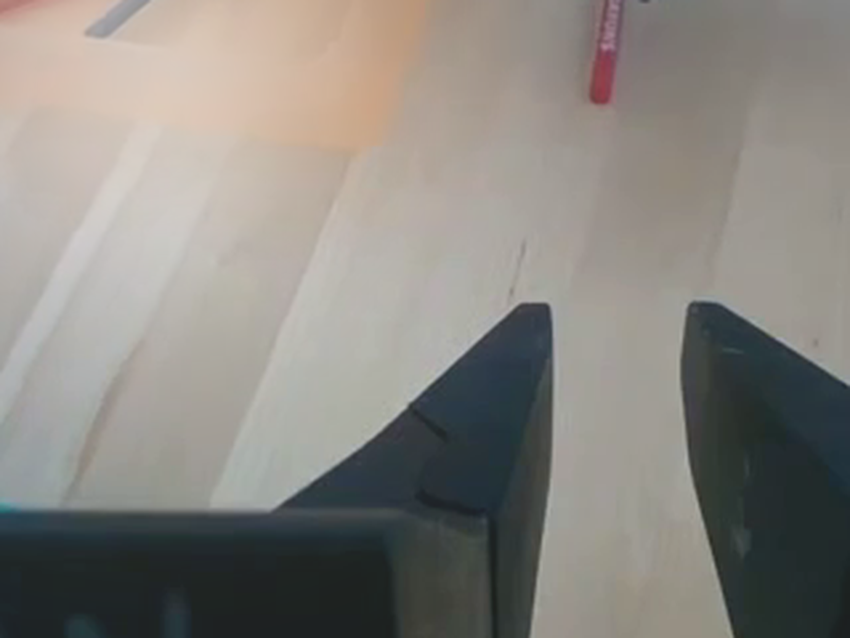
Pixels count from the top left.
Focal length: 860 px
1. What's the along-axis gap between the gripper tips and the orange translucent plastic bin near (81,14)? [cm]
28.1cm
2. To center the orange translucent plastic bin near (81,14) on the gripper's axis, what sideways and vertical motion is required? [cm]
21.0cm left; 0.8cm up
